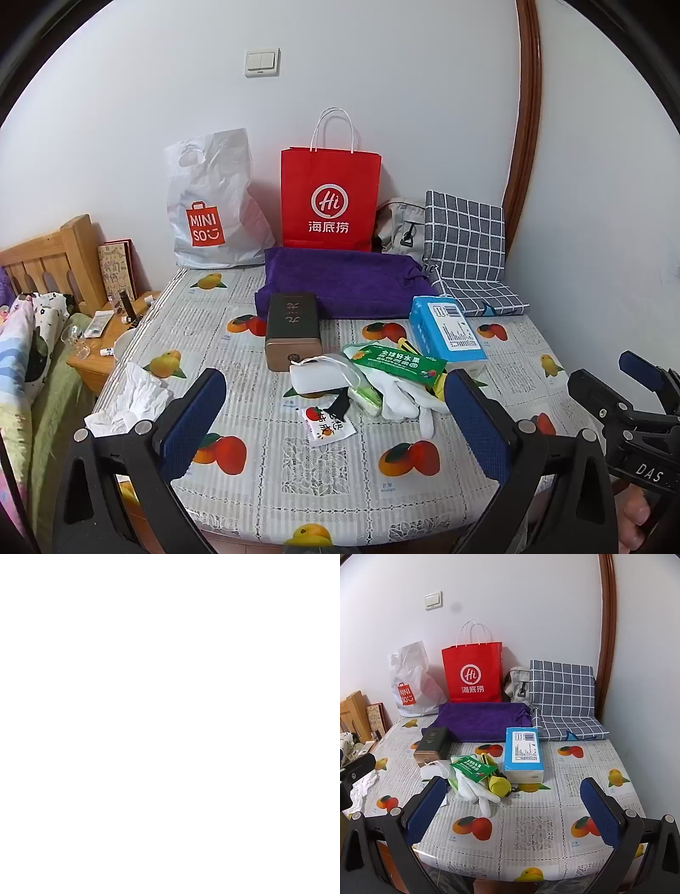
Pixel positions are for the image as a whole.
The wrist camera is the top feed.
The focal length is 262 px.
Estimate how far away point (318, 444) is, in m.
0.288
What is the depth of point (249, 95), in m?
0.500
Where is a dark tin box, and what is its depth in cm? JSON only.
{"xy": [293, 330], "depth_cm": 36.6}
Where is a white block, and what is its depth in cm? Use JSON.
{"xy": [317, 378], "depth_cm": 32.7}
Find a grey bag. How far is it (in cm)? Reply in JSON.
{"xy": [399, 226], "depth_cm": 64.2}
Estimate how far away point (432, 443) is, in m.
0.294
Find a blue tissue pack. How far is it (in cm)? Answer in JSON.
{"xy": [448, 330], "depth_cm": 39.6}
